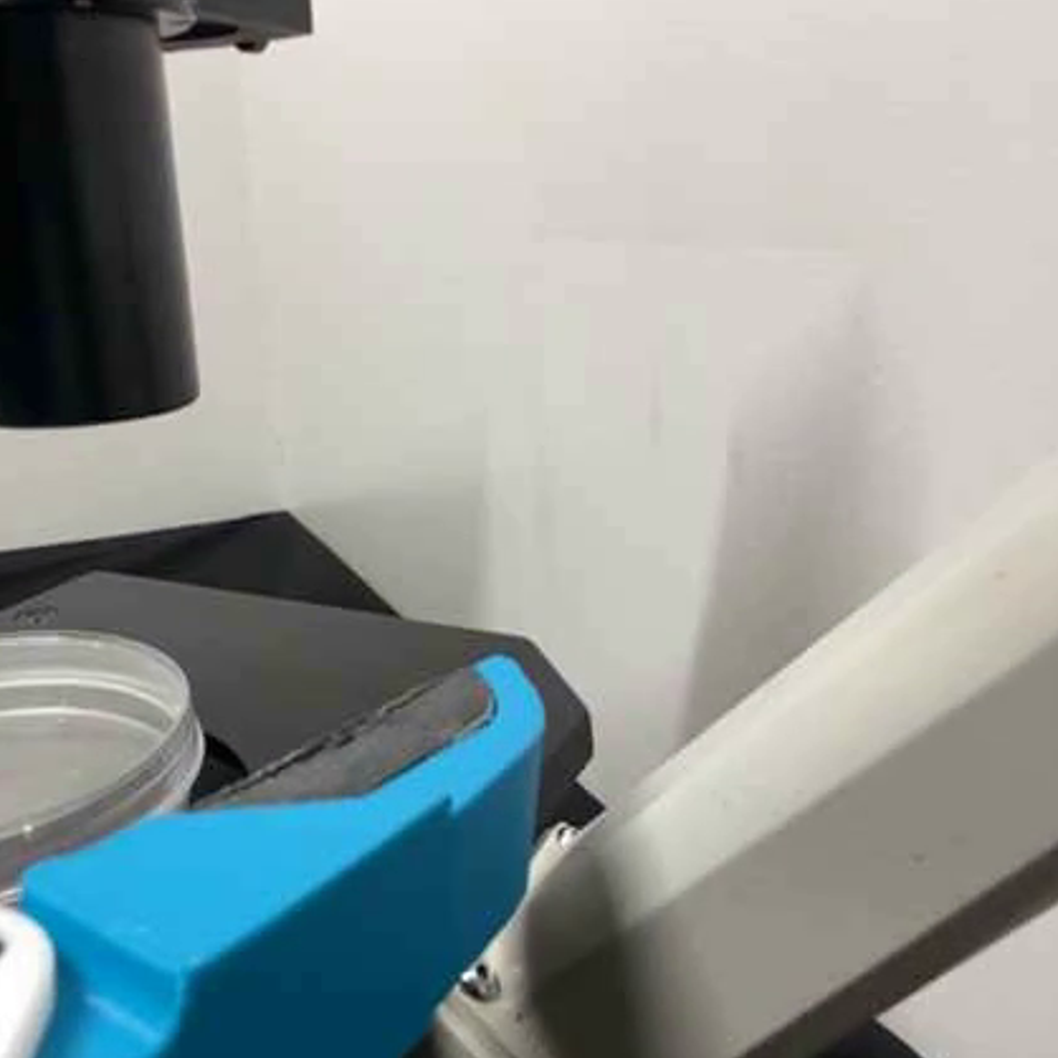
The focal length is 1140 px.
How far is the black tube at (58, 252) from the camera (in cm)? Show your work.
Real size: about 7.3 cm
Opposite edges: (27, 4), (80, 423)
Size in the image = sqrt((80 - 27)^2 + (423 - 4)^2) = 422 px
Distance = focal length * real size / size in the image = 1140 * 7.3 / 422 = 19.7 cm
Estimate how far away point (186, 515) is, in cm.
120.2
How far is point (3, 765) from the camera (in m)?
0.241
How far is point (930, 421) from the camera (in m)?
0.335
